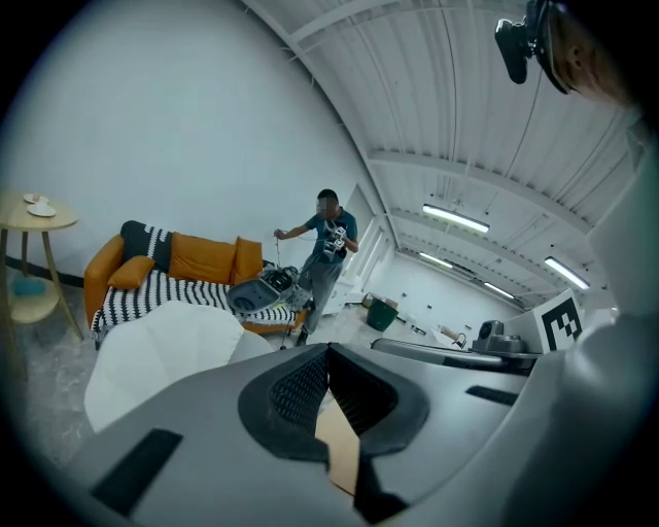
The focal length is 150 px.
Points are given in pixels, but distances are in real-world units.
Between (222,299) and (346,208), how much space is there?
249.5 cm

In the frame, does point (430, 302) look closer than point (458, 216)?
No

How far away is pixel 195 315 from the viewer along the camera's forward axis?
1.856 feet

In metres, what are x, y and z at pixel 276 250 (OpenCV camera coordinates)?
(-0.638, -0.171, 1.886)

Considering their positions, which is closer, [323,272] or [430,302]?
[323,272]

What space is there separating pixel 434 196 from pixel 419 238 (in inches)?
98.56

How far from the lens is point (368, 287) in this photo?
5511 millimetres

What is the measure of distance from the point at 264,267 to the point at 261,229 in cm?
43.2

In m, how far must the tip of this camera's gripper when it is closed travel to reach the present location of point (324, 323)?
2.68

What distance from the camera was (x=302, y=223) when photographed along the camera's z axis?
204.2cm

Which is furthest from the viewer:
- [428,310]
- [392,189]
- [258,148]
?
[428,310]

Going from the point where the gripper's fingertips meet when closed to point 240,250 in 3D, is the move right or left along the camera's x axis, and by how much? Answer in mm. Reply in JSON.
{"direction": "left", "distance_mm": 797}

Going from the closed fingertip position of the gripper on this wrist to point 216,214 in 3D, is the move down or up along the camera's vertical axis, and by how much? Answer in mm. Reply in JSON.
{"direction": "up", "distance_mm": 502}

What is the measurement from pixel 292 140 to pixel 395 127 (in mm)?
1351

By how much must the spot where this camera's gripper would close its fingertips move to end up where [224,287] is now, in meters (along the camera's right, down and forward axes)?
(-0.885, 0.148, 1.074)

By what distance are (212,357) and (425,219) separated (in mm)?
4367

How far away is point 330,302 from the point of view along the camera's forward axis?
2461 millimetres

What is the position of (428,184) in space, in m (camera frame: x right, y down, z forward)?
(1.777, -1.397, 2.260)

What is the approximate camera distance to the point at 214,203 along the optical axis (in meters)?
1.14

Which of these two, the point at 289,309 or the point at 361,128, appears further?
the point at 361,128

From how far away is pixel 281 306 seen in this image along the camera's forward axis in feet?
4.82

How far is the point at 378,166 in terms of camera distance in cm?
251.2

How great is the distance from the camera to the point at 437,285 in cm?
485.6

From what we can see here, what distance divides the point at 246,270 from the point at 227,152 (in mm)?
1078

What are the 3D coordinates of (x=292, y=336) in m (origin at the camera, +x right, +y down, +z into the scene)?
(-0.413, 0.864, 1.742)

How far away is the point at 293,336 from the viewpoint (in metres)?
1.75

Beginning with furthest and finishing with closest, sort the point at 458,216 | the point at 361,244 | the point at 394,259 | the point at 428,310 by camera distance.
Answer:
the point at 394,259
the point at 428,310
the point at 361,244
the point at 458,216
